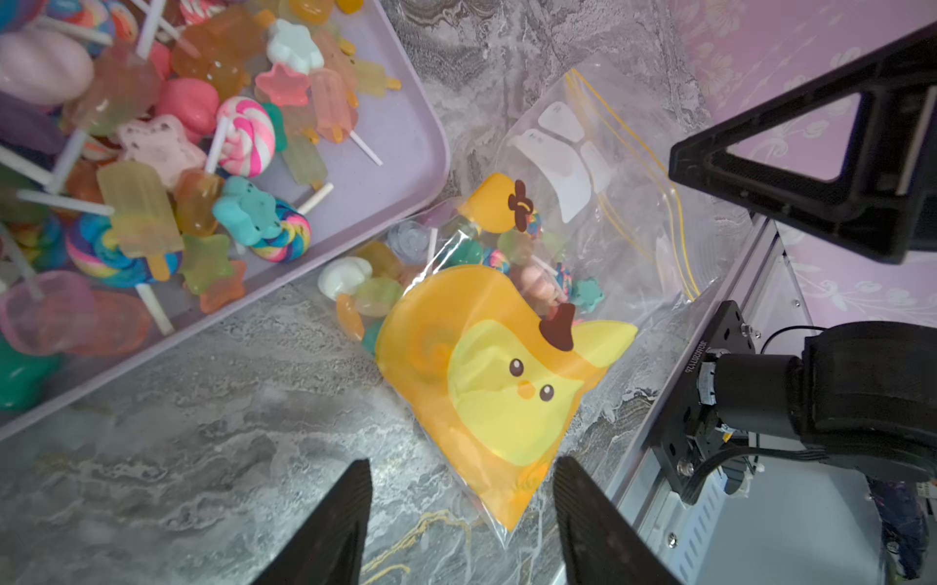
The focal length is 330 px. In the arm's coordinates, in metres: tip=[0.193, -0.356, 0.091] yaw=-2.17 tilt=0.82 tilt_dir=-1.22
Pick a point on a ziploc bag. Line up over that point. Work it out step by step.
Ziploc bag: at (502, 295)
Where the gripper would land: (381, 422)
Offset right in the image ≈ 0.041 m
Offset up in the image ≈ 0.056 m
Image right, in the arm's axes = (cos(yaw), sin(yaw)) = (cos(-2.17), sin(-2.17)) = (-0.564, -0.826)
Image up, in the arm's axes = (-sin(yaw), cos(yaw)) = (0.826, -0.564)
Move = offset right × image right + offset up × image up = 0.041 × (-0.564, -0.826) + 0.056 × (0.826, -0.564) = (0.023, -0.065) m
New position = tip + move = (0.193, -0.356) + (0.023, -0.065) = (0.216, -0.421) m
Length of the move = √(0.023² + (-0.065)²) = 0.069 m
Lined up already (within 0.02 m)? 0.069 ≥ 0.02, so no
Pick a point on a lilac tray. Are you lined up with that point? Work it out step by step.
Lilac tray: at (378, 193)
Where the gripper would land: (381, 422)
Offset right in the image ≈ -0.006 m
Offset up in the image ≈ 0.108 m
Image right, in the arm's axes = (cos(yaw), sin(yaw)) = (cos(-2.17), sin(-2.17)) = (-0.564, -0.826)
Image up, in the arm's axes = (-sin(yaw), cos(yaw)) = (0.826, -0.564)
Move = offset right × image right + offset up × image up = -0.006 × (-0.564, -0.826) + 0.108 × (0.826, -0.564) = (0.093, -0.056) m
New position = tip + move = (0.193, -0.356) + (0.093, -0.056) = (0.286, -0.412) m
Length of the move = √(0.093² + (-0.056)²) = 0.109 m
Lined up (within 0.02 m)? 0.109 ≥ 0.02, so no
